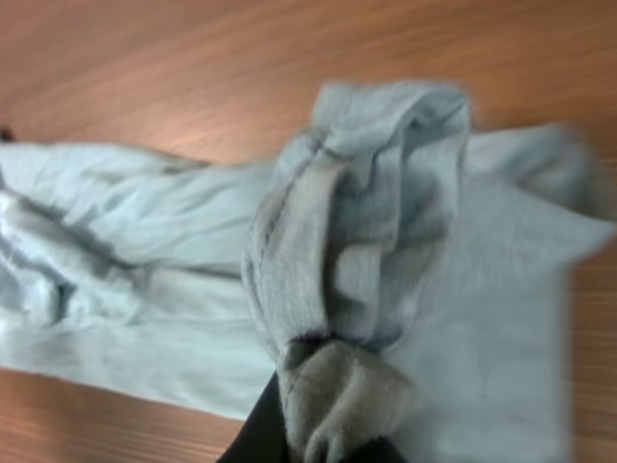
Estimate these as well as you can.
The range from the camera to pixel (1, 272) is 13.5 in.
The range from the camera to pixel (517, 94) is 7.5 in.
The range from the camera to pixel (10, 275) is 13.5 in.
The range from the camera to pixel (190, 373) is 11.4 in.
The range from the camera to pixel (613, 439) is 7.3 in.
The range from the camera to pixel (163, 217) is 11.4 in.
